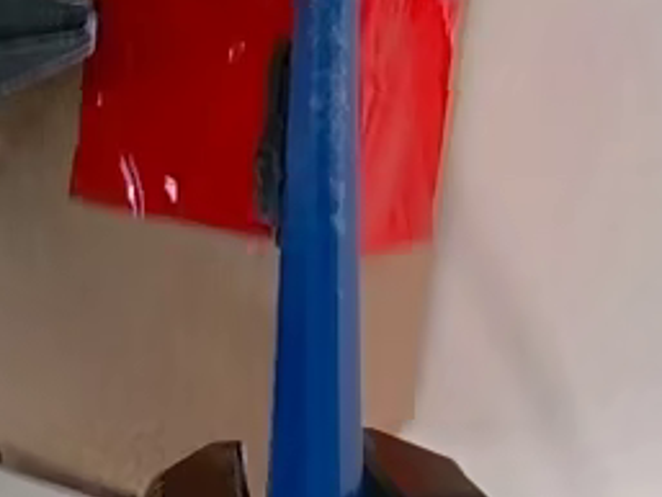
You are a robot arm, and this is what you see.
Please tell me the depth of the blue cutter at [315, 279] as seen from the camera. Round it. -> It's roughly 8 centimeters from the lens.
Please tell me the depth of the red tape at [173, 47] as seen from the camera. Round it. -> It's roughly 15 centimeters from the lens.
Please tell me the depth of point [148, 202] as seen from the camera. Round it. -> It's roughly 15 centimeters from the lens.
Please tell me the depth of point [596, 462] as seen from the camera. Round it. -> It's roughly 21 centimeters from the lens.
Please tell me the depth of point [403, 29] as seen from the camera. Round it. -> It's roughly 16 centimeters from the lens.
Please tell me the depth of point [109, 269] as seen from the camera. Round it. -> It's roughly 16 centimeters from the lens.
